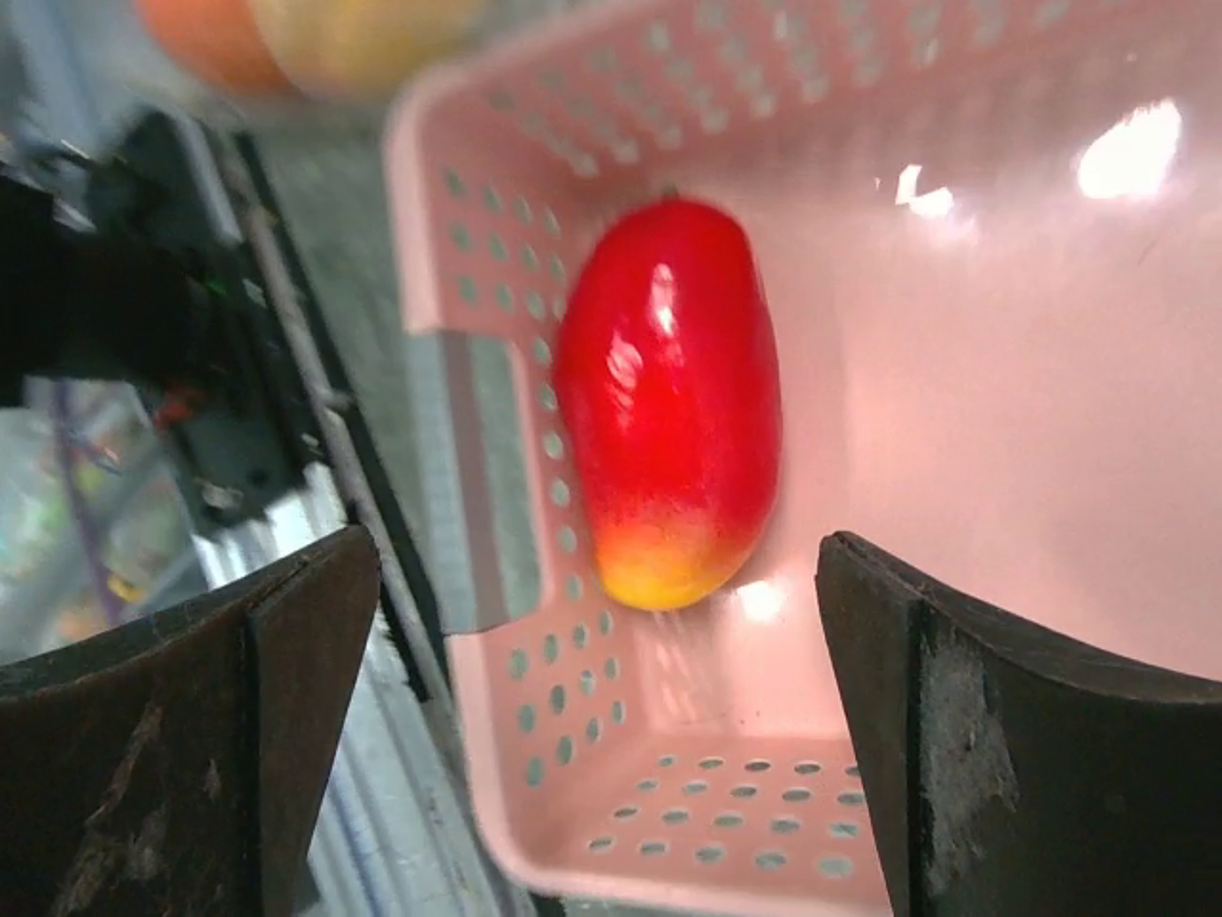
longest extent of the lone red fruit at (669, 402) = 11 cm
